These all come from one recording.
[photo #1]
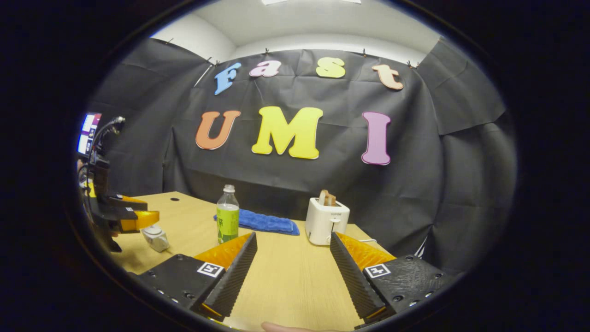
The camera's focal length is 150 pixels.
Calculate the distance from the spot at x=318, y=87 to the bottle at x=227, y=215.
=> About 34.8 in apart.
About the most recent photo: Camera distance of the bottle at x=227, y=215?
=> 13.2 in, roughly.
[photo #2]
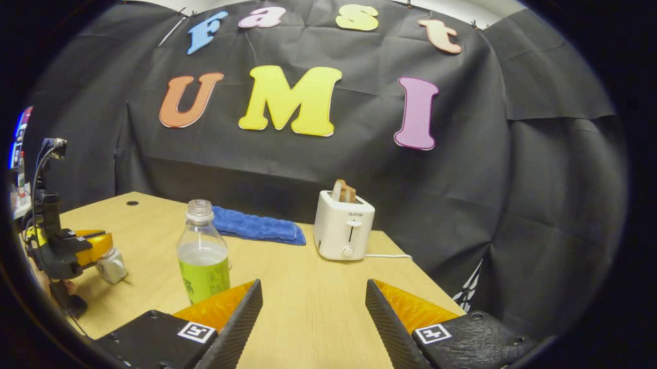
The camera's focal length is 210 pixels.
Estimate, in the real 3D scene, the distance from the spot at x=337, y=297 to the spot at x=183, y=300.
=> Approximately 11.1 in.
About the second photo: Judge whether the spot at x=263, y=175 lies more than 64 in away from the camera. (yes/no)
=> No
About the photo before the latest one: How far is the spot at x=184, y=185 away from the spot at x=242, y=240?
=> About 43.2 in.
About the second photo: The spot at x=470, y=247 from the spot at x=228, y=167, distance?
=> Just about 39.2 in.
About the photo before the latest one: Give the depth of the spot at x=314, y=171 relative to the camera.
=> Close to 28.1 in.
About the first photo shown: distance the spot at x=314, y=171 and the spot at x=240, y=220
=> Around 16.7 in.
